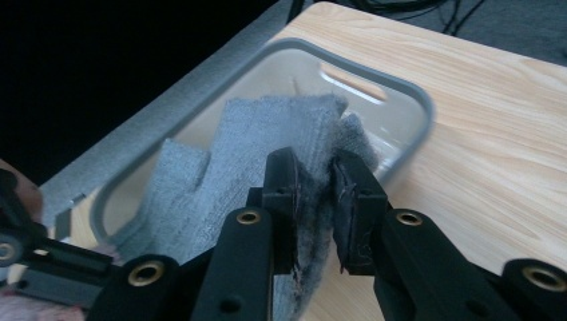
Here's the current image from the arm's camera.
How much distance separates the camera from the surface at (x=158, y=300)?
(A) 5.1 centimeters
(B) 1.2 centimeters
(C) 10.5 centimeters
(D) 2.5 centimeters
A
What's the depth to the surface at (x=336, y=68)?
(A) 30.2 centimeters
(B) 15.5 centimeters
A
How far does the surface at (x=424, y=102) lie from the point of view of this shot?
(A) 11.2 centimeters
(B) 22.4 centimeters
B
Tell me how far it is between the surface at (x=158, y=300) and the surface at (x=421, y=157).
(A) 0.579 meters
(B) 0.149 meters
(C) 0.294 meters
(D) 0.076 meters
C
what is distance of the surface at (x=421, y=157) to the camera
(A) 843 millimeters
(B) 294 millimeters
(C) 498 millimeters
B
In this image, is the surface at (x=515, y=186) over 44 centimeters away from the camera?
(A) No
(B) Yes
A
